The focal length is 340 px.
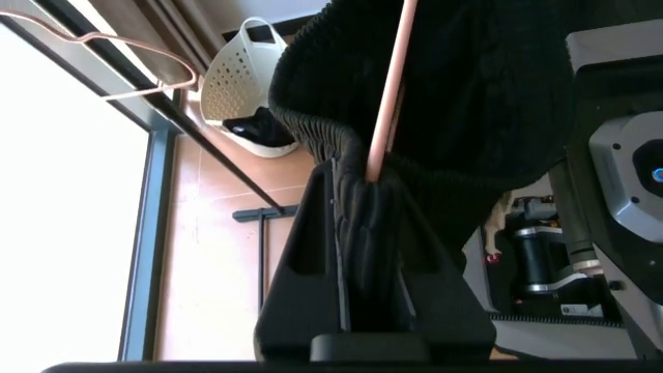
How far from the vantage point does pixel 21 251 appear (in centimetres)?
96.0

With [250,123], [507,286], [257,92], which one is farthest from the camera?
[257,92]

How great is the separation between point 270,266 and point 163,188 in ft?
2.009

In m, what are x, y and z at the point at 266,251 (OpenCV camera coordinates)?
(-0.241, 0.245, 1.311)

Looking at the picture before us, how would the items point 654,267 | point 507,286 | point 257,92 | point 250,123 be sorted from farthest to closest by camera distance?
point 257,92
point 250,123
point 507,286
point 654,267

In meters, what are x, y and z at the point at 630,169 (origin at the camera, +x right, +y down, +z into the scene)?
(0.318, -0.020, 0.349)

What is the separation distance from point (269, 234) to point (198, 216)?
0.337 meters

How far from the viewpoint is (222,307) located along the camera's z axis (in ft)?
4.154

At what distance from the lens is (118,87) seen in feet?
4.203

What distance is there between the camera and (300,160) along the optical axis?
142.0cm

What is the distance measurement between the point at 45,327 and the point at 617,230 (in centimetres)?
140.1

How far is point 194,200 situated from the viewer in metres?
1.450

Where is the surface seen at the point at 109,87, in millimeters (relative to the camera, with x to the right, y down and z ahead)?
(-842, -389, 1277)

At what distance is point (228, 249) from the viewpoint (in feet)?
4.409

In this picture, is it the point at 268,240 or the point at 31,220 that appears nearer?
the point at 31,220

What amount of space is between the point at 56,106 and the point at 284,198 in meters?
0.847

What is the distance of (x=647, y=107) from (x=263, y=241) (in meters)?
1.172

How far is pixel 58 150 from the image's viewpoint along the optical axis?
44.04 inches

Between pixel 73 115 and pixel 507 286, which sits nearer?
pixel 507 286

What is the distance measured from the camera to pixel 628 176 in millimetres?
347

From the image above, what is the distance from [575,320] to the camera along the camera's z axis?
0.812 meters

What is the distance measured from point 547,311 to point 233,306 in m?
1.015

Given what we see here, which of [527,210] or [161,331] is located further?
[161,331]
